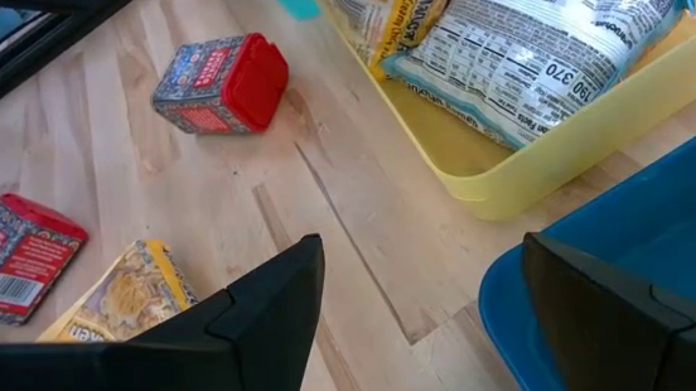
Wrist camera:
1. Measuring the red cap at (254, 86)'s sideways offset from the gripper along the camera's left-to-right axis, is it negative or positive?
negative
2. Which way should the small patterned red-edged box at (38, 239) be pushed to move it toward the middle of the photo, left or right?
right
